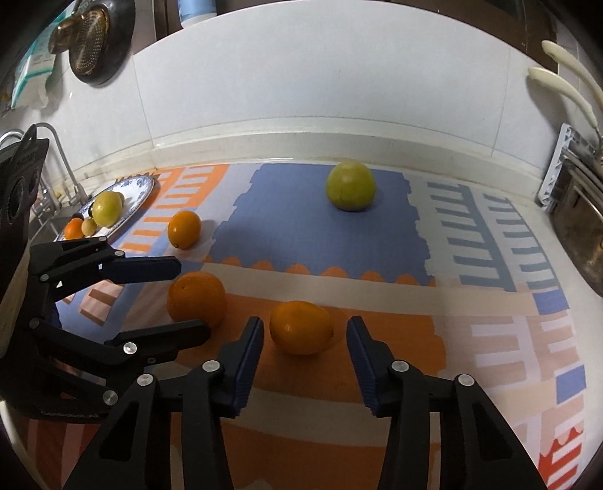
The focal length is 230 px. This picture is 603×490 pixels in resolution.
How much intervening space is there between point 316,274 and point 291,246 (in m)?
0.036

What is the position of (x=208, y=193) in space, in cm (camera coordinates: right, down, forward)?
(-12.0, -8.1, 26.2)

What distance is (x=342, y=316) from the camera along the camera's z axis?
0.479 feet

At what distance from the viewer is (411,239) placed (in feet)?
0.630

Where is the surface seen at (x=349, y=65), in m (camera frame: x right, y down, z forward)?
(0.055, -0.244, 0.212)

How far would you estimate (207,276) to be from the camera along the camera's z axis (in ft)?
0.441

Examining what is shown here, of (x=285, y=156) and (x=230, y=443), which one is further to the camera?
(x=285, y=156)

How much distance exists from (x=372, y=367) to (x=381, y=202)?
0.627 ft

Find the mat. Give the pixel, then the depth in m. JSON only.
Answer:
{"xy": [320, 234], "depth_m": 0.200}

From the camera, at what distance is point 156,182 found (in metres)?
0.304

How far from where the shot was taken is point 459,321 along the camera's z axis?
0.134 m

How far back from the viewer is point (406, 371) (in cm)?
7.1

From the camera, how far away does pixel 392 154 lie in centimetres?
28.0

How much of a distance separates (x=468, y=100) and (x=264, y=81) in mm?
282

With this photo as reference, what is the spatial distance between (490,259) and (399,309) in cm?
12.0

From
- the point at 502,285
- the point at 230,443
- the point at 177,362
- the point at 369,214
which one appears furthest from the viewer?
the point at 369,214

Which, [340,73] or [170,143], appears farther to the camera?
[170,143]

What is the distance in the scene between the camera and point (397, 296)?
153 mm
